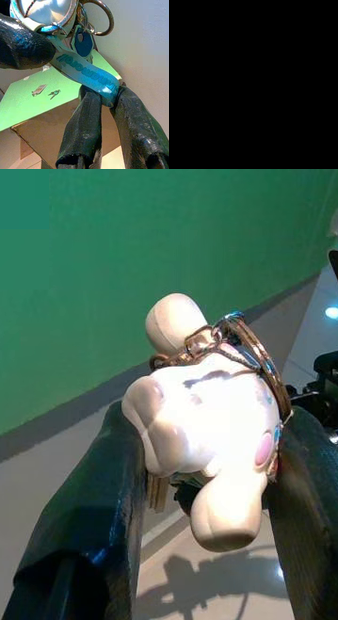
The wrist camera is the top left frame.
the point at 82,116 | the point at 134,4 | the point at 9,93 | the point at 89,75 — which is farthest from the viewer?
the point at 9,93

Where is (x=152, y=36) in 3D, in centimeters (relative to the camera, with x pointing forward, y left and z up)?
(35.1, -17.1, 12.1)

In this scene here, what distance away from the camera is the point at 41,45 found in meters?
0.074

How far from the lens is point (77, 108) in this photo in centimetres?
7.5

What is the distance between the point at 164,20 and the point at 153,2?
1.80 inches

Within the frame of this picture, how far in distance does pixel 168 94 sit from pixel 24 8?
1.367ft

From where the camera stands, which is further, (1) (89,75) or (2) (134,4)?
(2) (134,4)

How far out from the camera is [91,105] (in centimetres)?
7.3

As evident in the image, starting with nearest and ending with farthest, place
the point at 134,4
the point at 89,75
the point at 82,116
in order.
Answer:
the point at 82,116 < the point at 89,75 < the point at 134,4

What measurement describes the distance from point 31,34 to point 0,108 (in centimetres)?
79.5

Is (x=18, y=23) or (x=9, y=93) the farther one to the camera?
(x=9, y=93)

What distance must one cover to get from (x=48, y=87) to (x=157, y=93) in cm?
49.2

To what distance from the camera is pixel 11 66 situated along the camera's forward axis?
0.076 m

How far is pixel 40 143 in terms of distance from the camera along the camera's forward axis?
0.643m

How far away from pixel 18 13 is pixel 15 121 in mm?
616

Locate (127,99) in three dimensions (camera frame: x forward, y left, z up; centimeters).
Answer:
(7.6, -2.3, -0.8)

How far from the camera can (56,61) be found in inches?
3.63

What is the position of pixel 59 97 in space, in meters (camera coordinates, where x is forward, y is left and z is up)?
(0.621, 0.103, -0.055)

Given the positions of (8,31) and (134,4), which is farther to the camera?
(134,4)

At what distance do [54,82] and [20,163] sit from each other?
0.668 metres

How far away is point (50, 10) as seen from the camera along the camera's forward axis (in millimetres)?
79

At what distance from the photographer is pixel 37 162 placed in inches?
37.52

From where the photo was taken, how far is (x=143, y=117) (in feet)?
0.205
